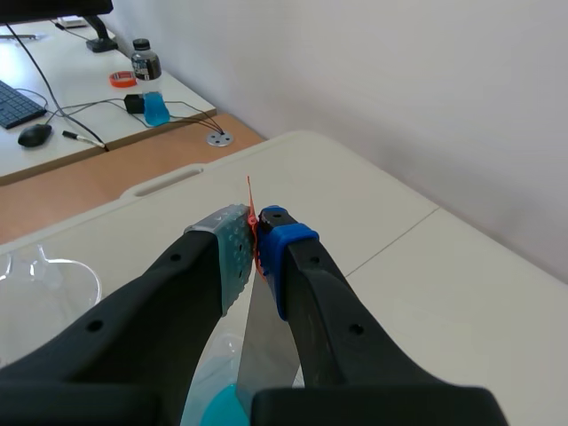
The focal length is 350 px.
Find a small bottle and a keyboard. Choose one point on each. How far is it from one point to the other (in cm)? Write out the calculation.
Small bottle: pixel (146, 67), depth ≈ 87.5 cm
Keyboard: pixel (19, 108), depth ≈ 98.5 cm
Difference in the image plane ≈ 42.2 cm
Depth difference = 98.5 − 87.5 = 11.0 cm
Straight-line distance = √(difference in the image plane² + depth difference²) = √(42.2² + 11.0²) = 43.6 cm
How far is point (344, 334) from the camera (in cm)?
6.3
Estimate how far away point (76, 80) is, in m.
1.17
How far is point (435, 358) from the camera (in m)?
0.33
